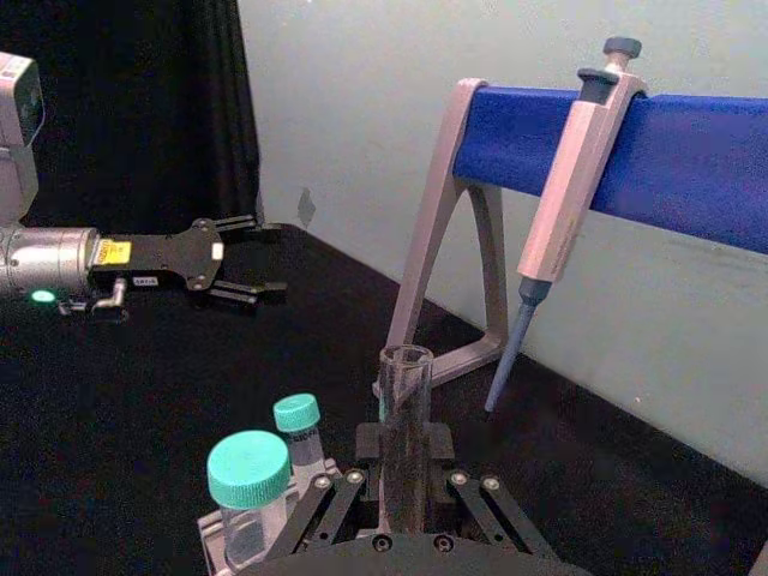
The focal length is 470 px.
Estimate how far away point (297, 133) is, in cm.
82.0
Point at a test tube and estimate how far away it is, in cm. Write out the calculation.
Pixel: (401, 443)
Edge pixels: (381, 438), (427, 439)
Span in pixels = √((427 − 381)² + (439 − 438)²) = 46 px
Real span ≈ 1.4 cm
Distance = focal length × real span ÷ span in pixels = 470 × 1.4 ÷ 46 = 14.3 cm
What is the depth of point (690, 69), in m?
0.33
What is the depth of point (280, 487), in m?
0.19
